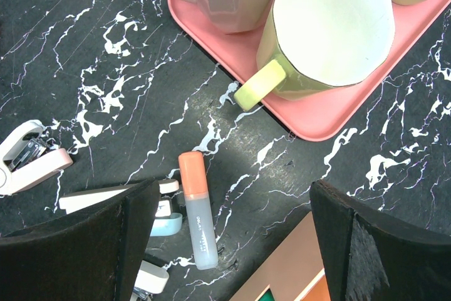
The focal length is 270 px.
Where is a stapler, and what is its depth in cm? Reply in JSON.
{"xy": [22, 162], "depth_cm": 23.9}
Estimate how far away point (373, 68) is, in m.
0.177
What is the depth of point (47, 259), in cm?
6.5
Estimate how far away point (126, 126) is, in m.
0.268
